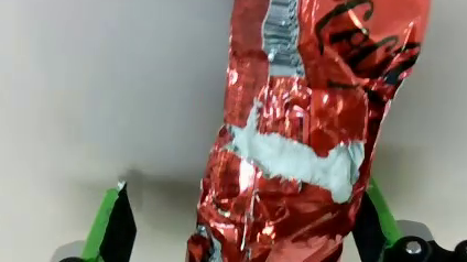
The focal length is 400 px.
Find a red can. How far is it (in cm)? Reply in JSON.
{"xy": [332, 4], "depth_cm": 8.8}
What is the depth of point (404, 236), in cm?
9.9
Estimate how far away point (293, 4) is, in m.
0.091
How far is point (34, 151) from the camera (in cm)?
14.0
